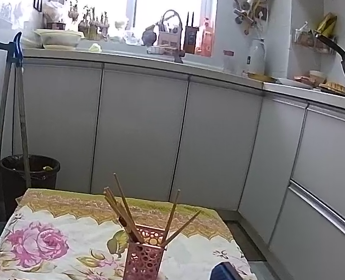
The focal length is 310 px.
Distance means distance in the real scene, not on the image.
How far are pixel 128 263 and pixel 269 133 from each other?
109.9 centimetres

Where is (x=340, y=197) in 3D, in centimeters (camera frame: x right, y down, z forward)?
(58.9, 16.7, 94.0)

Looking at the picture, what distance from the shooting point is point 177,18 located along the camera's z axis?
75.47 inches

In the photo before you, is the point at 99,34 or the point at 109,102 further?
the point at 99,34

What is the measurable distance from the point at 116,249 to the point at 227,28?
68.76 inches

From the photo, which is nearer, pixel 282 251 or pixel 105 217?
pixel 105 217

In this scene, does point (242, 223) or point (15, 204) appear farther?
point (242, 223)

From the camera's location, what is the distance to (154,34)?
77.12 inches

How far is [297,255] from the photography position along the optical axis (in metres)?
1.099

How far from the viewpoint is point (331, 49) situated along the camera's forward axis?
1710 mm

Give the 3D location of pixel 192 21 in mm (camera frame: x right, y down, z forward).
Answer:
(168, -798, 2001)

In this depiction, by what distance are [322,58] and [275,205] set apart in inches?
42.94

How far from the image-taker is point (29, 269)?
1.733 ft

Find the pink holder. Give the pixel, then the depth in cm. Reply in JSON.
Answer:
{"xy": [142, 263], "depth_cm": 56.6}

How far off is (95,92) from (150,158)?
40.9 centimetres

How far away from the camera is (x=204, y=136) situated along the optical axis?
154.4 centimetres

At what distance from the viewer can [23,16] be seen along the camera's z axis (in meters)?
1.313

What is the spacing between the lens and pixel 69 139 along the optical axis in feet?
4.600
